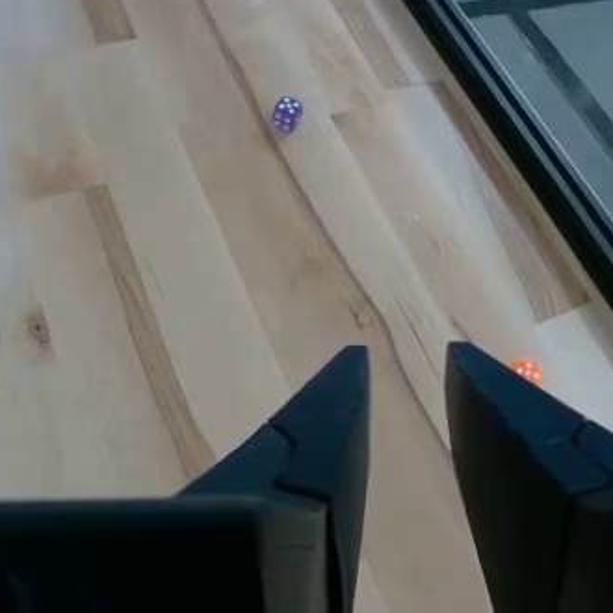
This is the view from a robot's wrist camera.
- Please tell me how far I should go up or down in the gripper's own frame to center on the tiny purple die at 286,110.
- Up by 24 mm.
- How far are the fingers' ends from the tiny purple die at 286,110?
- Approximately 258 mm.
